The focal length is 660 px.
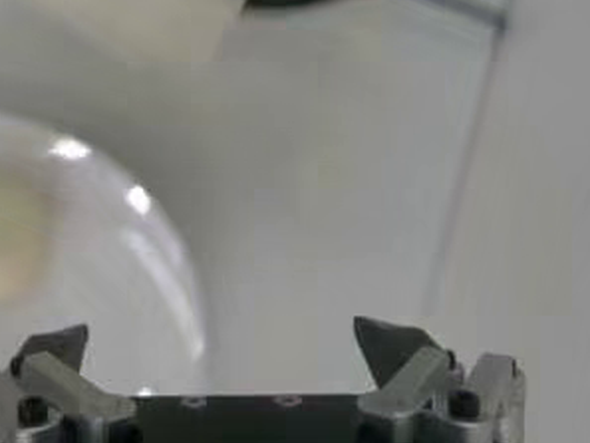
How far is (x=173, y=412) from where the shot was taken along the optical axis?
0.527 feet

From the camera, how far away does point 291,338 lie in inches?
19.89

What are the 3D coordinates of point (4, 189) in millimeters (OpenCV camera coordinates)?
(-176, -19, 376)

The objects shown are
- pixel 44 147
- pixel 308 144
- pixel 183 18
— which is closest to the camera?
pixel 183 18

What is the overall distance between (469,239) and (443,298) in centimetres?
5.5

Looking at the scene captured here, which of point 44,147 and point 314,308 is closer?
point 44,147

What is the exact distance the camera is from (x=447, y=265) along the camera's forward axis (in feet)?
1.880

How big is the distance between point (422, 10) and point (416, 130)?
96 millimetres

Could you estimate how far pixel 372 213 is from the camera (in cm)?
53.2

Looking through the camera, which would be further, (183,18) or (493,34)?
(493,34)

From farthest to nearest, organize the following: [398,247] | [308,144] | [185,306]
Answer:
[398,247] → [308,144] → [185,306]

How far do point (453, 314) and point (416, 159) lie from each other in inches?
5.31

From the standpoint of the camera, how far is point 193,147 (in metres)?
0.449

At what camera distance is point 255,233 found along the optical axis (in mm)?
480

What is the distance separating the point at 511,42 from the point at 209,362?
1.207 feet

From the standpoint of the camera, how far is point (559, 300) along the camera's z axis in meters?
0.634

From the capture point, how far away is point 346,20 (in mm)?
504

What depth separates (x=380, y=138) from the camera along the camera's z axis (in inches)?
20.84

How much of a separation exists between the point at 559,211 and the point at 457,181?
0.113 meters

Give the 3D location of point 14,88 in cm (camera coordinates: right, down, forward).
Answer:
(-17.4, -8.3, 38.3)

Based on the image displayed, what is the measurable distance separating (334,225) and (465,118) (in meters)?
0.154

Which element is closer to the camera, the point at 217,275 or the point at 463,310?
the point at 217,275

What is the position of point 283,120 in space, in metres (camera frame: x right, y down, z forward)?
(-0.010, -0.075, 0.483)
